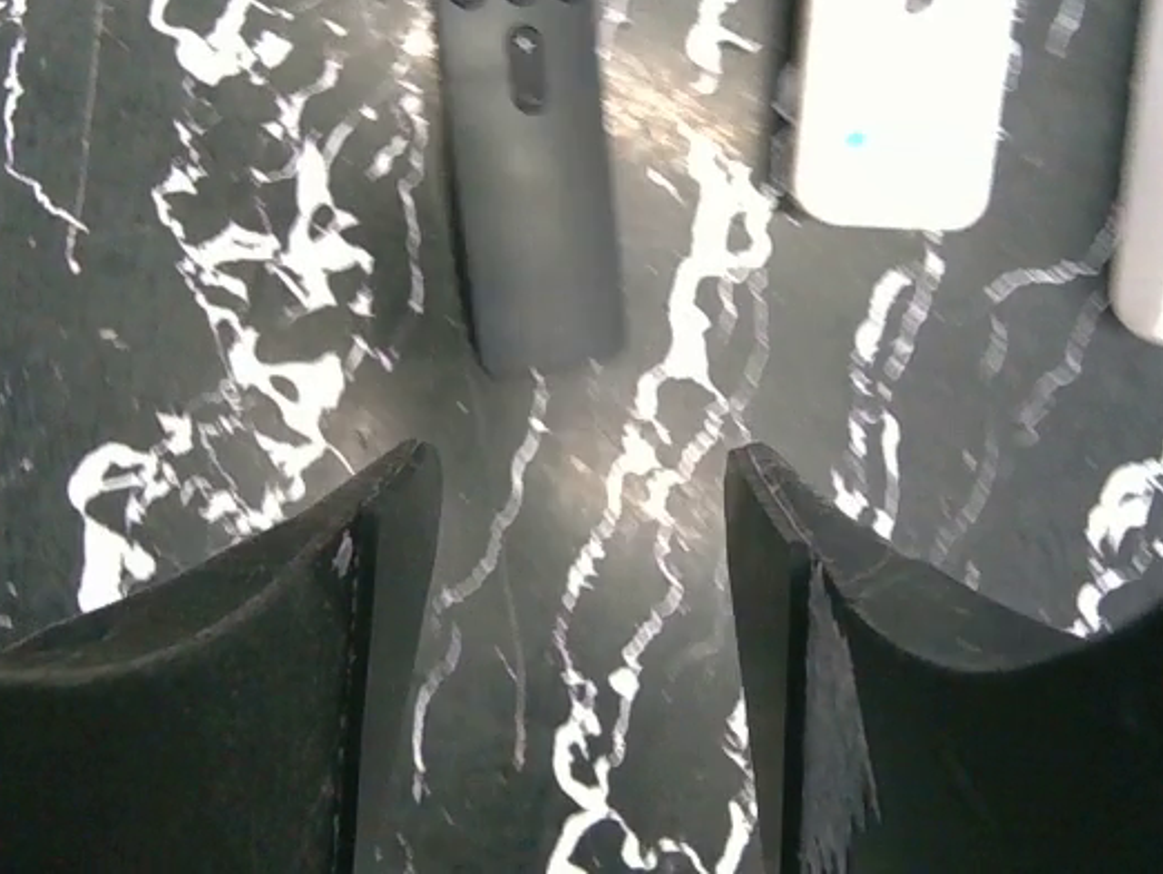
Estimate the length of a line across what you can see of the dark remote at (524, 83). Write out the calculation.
Real span ≈ 3.8 cm
Edges: (445, 90), (598, 77)
Apparent span = √((598 − 445)² + (90 − 77)²) = 154 px
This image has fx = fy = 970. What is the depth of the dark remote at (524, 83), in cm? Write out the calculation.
Distance = focal length × real span / apparent span = 970 × 3.8 / 154 = 23.9 cm
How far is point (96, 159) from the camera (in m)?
0.224
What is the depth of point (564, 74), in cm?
23.9
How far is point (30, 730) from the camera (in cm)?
4.8
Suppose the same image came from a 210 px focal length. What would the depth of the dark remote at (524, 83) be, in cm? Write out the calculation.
Distance = focal length × real span / apparent span = 210 × 3.8 / 154 = 5.2 cm
